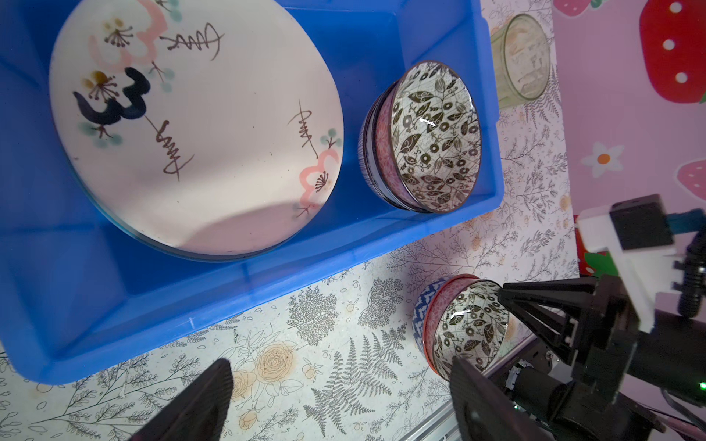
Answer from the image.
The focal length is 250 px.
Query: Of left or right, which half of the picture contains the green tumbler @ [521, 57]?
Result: right
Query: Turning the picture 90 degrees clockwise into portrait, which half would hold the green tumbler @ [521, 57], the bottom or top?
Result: bottom
